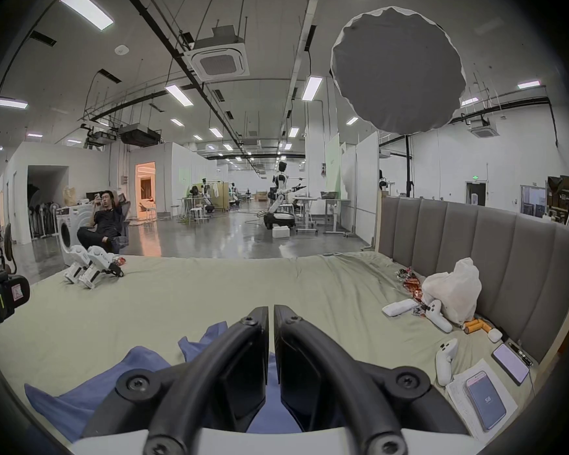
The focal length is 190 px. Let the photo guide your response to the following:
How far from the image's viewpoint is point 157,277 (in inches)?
27.82

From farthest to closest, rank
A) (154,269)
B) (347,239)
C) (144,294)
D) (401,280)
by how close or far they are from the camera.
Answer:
(347,239) → (154,269) → (401,280) → (144,294)

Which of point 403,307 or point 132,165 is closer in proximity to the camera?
point 403,307

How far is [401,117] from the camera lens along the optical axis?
0.875 metres

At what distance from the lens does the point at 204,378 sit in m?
0.044

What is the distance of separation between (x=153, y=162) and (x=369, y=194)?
23.490 feet

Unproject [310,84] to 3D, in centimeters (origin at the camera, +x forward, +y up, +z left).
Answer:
(339.2, 326.2, -62.7)

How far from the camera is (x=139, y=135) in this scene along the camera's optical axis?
15.247 feet

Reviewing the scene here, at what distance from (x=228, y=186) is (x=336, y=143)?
4388 mm

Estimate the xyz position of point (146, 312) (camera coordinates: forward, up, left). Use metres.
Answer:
(0.453, -0.279, 0.449)

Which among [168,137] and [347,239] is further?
[168,137]

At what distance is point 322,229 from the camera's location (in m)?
4.205

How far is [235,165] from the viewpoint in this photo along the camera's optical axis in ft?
23.292

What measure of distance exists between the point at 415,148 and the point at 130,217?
1164.5 centimetres

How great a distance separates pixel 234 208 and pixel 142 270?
618.1 cm

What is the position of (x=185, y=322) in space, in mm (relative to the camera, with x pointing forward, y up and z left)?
(445, -280, 286)

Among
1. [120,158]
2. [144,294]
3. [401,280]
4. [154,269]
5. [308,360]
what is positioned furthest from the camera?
[120,158]

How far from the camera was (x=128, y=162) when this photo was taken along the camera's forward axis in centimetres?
534.8

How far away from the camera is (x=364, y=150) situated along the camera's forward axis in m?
2.797

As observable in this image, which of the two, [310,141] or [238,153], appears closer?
[310,141]

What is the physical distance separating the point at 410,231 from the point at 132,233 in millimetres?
5540

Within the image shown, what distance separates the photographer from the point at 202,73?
97.58 inches

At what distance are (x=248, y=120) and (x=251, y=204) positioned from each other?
361.1cm
